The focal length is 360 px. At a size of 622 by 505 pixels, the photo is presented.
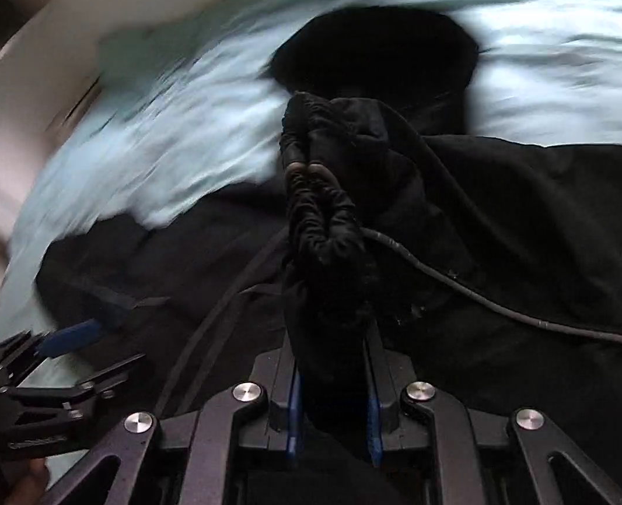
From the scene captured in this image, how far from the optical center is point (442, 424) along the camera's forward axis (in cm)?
6.4

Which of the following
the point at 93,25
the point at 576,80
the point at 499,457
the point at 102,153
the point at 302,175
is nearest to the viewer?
the point at 499,457

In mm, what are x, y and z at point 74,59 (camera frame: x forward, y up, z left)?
(958, 683, 880)

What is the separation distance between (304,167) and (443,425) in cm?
8.6

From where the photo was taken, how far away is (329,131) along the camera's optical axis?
12.2 cm

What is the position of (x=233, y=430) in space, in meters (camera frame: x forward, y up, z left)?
(0.067, -0.037, 0.016)

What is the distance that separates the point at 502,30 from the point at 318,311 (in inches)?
18.80

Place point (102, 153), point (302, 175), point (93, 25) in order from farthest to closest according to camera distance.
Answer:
point (93, 25) > point (102, 153) > point (302, 175)

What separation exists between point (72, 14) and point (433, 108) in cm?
118.0

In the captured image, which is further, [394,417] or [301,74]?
[301,74]

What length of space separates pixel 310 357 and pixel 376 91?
0.339 m

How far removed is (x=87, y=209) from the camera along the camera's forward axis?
0.578 meters

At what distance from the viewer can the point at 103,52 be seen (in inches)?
33.18

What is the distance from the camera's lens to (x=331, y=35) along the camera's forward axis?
1.190 feet

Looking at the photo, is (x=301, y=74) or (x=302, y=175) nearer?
(x=302, y=175)

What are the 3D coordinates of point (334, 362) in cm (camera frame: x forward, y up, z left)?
(9.3, -2.9, -0.6)

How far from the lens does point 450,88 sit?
31.0cm

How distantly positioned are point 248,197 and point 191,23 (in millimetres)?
680

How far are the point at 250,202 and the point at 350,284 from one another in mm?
300

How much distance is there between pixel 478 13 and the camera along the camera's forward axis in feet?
1.283

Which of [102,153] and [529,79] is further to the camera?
[102,153]

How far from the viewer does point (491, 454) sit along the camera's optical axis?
6.2 cm

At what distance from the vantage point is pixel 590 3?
0.299 m
